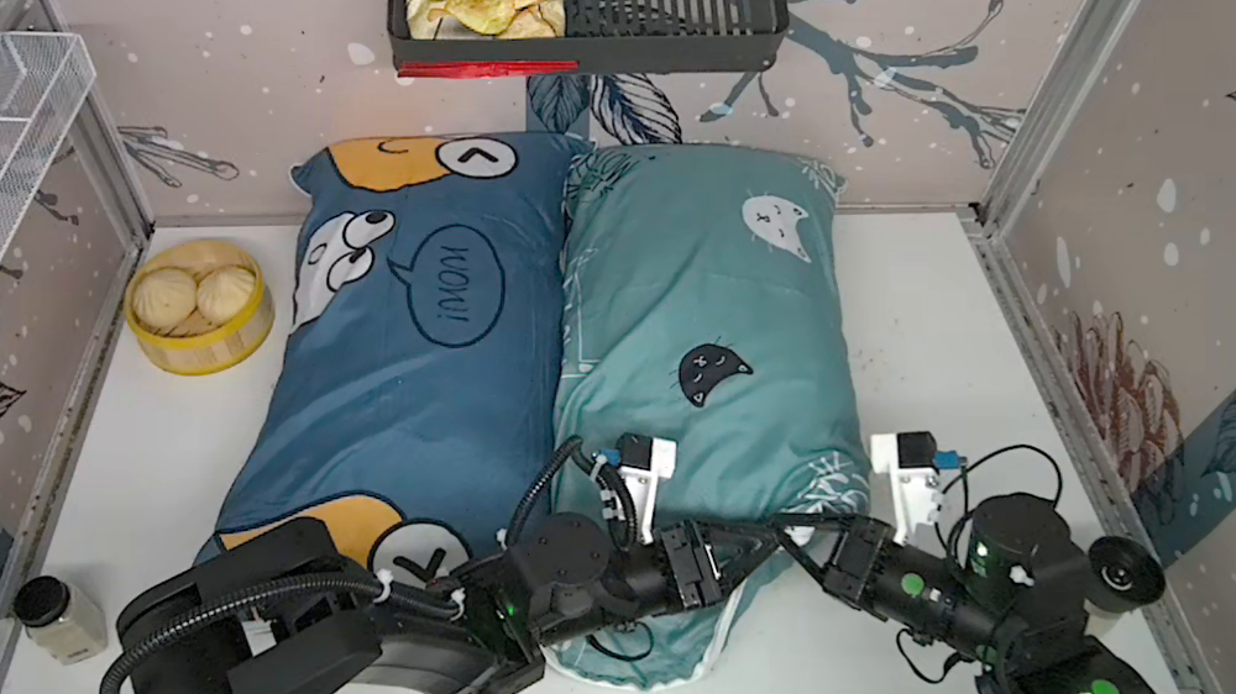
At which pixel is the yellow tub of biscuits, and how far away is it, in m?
(195, 308), 1.086 m
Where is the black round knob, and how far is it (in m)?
(1117, 573), 0.789 m
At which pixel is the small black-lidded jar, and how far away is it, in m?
(43, 598), 0.800 m
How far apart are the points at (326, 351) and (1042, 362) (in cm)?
87.0
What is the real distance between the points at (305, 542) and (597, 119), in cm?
79.8
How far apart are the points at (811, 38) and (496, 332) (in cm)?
53.5
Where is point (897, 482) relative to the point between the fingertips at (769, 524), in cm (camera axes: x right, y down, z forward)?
8.7, -4.6, -5.0
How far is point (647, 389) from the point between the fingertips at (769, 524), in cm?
18.0
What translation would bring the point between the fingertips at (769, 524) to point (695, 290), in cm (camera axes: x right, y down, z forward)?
-2.9, -19.7, 16.9
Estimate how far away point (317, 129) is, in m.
1.166
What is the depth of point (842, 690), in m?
0.843
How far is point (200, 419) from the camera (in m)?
1.046
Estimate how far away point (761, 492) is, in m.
0.800
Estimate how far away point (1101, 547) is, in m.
0.789
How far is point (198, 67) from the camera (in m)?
1.091
